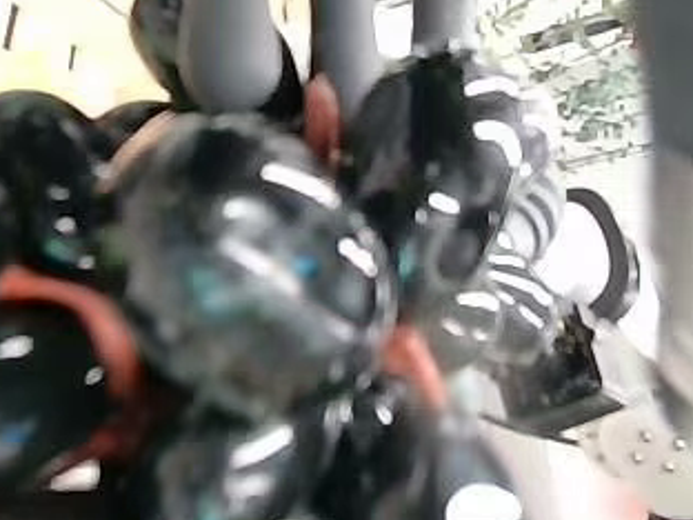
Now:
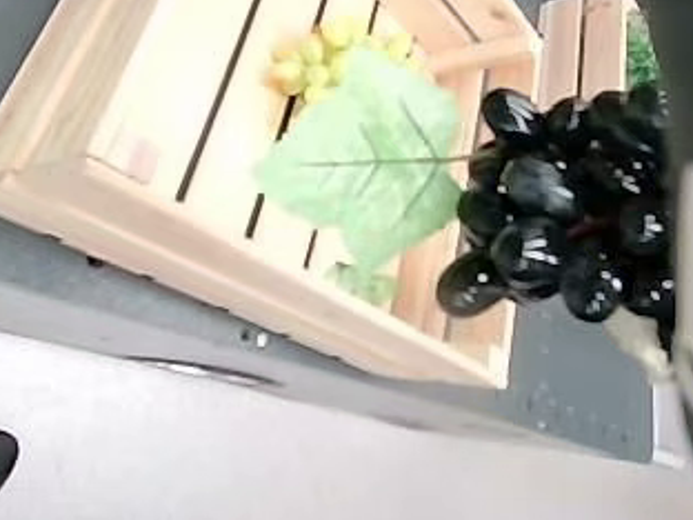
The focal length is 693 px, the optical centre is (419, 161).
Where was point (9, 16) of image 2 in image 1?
out of view
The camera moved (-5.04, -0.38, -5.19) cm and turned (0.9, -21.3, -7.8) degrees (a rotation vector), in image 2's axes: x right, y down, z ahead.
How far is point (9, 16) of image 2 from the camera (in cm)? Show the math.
In image 1: out of view, so can't triangulate
Estimated depth: about 41.3 cm
